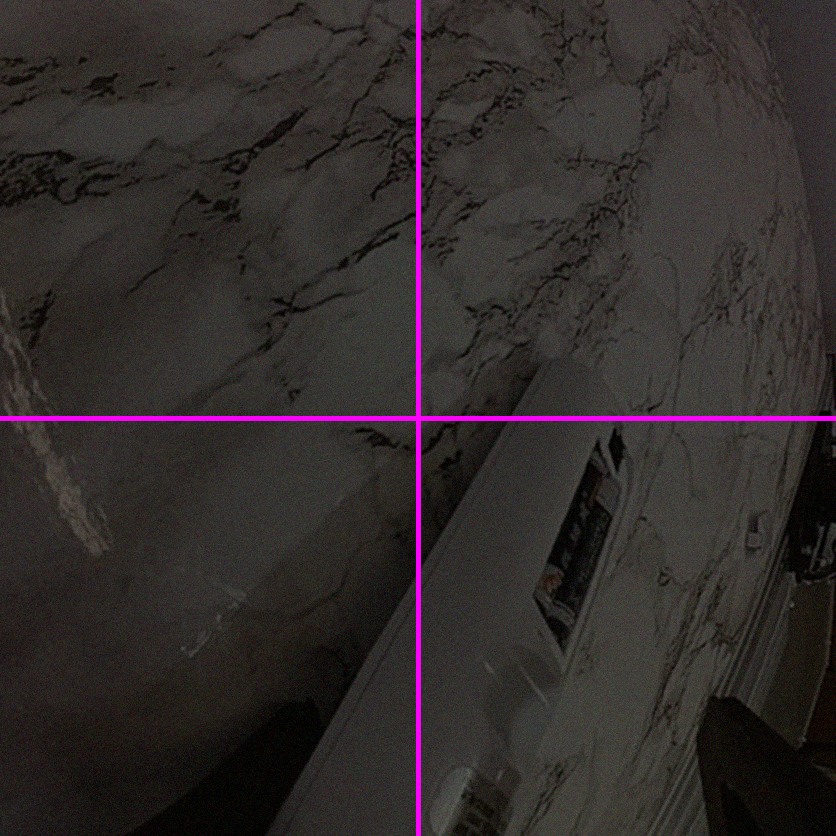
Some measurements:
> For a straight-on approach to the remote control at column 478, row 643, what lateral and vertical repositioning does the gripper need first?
Left by 0.6 centimetres; up by 1.7 centimetres
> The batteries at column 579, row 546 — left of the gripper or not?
No
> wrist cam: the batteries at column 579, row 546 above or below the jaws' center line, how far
Up by 1.6 centimetres
